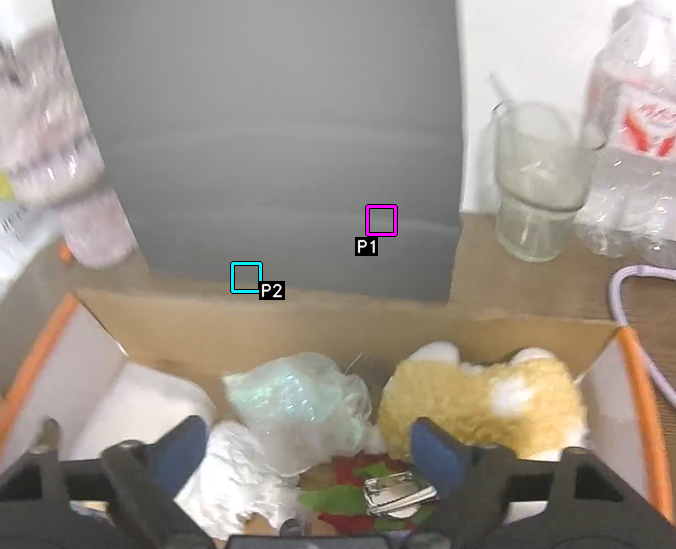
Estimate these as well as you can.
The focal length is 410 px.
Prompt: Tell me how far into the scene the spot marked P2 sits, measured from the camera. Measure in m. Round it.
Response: 0.32

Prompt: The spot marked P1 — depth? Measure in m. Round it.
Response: 0.26

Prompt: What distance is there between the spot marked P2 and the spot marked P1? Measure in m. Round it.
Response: 0.12

